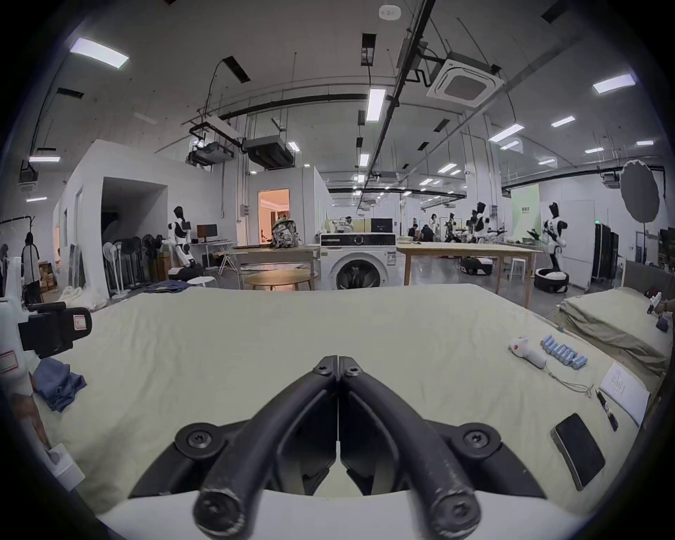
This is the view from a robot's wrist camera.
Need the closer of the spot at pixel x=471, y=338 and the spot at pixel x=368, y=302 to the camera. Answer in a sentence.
The spot at pixel x=471, y=338 is in front.
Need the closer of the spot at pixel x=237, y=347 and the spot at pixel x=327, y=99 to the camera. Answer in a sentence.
The spot at pixel x=237, y=347 is in front.
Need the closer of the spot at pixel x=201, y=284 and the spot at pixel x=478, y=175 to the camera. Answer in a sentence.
The spot at pixel x=201, y=284 is in front.
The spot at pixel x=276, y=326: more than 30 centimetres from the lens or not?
yes
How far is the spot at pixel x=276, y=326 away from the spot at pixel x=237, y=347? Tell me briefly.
Around 16.3 centimetres.
